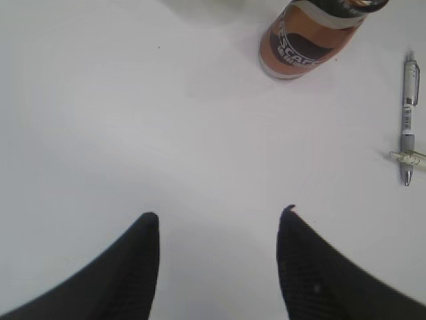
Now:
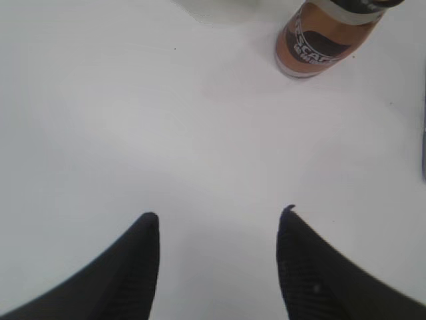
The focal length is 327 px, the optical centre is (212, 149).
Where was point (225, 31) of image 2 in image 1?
[211, 31]
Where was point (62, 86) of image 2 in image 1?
[43, 83]
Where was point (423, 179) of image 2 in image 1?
[400, 180]
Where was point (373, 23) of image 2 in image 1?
[354, 27]
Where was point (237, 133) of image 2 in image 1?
[221, 133]
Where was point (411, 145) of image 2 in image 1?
[390, 147]
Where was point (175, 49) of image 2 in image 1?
[159, 47]
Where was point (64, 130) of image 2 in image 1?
[45, 128]
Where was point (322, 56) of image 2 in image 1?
[305, 58]
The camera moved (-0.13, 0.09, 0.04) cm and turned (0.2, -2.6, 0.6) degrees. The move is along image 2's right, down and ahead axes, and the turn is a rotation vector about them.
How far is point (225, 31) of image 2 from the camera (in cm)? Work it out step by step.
Same point in image 1: (211, 31)
Lens distortion: small
Without the rotation = (211, 31) rotated by (-0.2, 2.6, -0.6) degrees = (225, 32)
Parallax in y = 32 − 31 = 1 px, too small to triangulate
Estimated depth ≈ 32.5 cm
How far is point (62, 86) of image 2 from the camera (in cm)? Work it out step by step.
Same point in image 1: (43, 83)
Lens distortion: small
Without the rotation = (43, 83) rotated by (-0.2, 2.6, -0.6) degrees = (61, 87)
Parallax in x = 61 − 62 = -1 px, too small to triangulate
Estimated depth ≈ 29.9 cm
